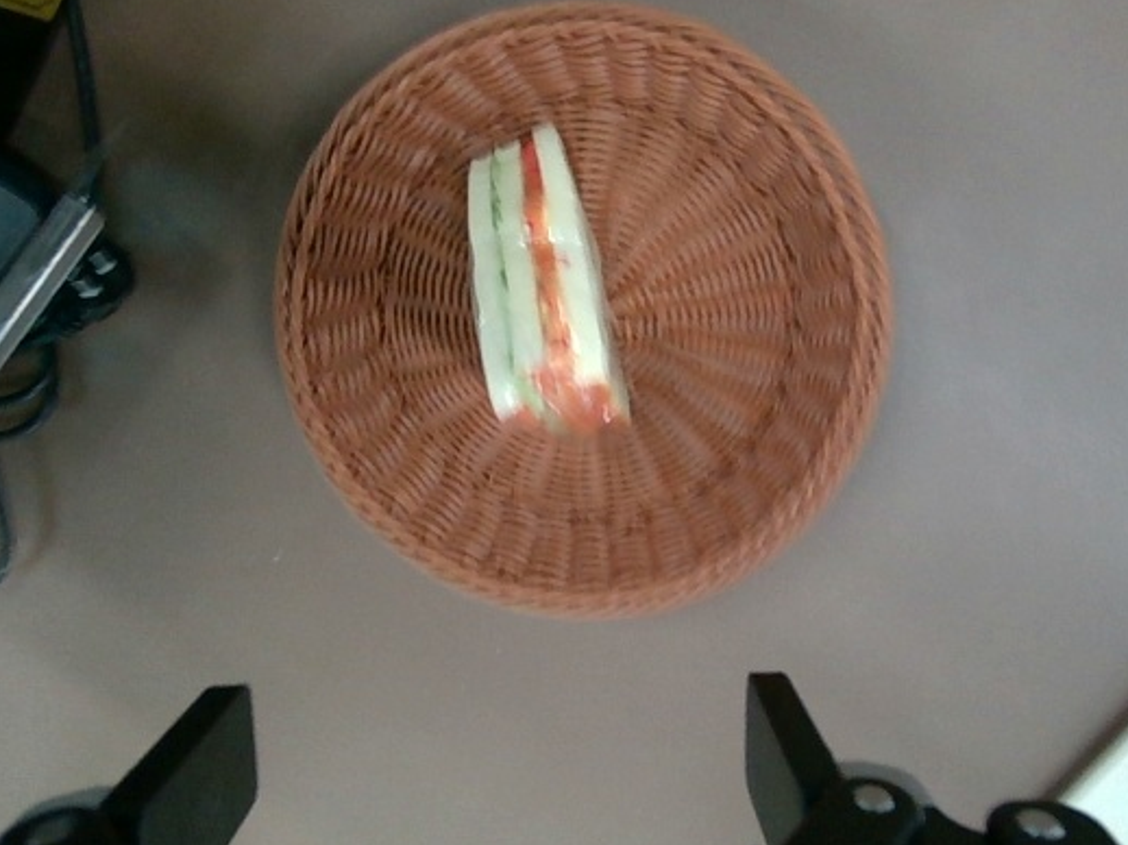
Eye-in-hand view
Would the basket @ (793, 188) be cut away before the middle if you cropped the photo bit by bit from its right side?
Yes.
Which direction, left or right, would you tug the basket @ (793, 188) to get it nearer the middle of the image?
Left.
